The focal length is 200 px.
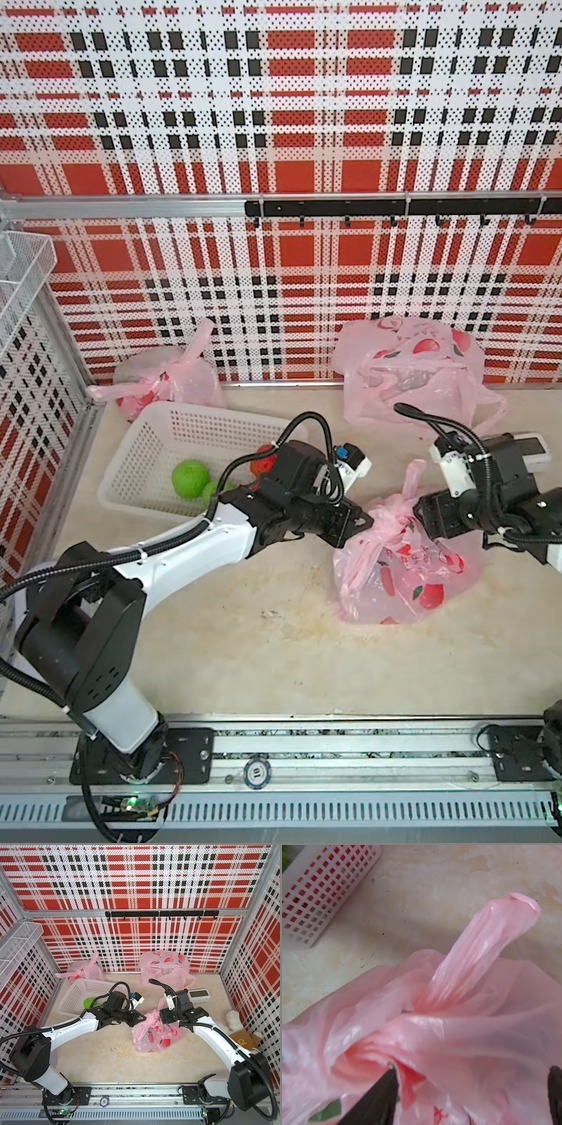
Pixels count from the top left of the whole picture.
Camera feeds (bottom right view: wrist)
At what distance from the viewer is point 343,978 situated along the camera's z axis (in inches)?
12.49

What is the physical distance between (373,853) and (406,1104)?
31.4 cm

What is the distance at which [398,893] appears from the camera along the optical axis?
12.40 inches

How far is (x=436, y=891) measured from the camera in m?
0.295

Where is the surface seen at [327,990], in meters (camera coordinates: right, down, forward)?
(-0.131, 0.006, 0.322)

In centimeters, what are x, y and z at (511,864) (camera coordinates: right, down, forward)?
(13.5, -17.0, 26.3)

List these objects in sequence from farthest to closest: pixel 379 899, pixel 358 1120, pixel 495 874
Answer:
pixel 379 899 > pixel 495 874 > pixel 358 1120

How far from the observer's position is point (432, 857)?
12.13 inches

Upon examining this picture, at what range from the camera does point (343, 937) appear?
0.331 metres

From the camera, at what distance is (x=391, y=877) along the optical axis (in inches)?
12.79

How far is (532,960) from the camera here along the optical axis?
232mm

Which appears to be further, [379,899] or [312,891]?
[379,899]

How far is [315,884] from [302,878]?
0.015m

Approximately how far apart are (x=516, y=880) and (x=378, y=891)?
216 mm

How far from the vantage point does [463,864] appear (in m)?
0.288

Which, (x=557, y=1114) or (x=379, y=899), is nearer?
(x=557, y=1114)

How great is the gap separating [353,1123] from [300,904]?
0.267 meters
